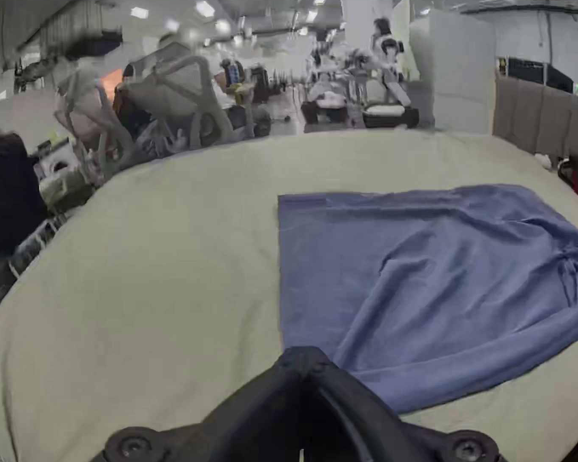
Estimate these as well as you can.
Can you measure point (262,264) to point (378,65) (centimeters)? 298.7 cm
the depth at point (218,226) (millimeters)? 444 mm
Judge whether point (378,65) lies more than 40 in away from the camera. Yes
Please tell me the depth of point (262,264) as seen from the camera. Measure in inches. 13.4 in
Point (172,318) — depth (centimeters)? 27.5 cm
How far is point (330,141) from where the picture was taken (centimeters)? 83.9 cm
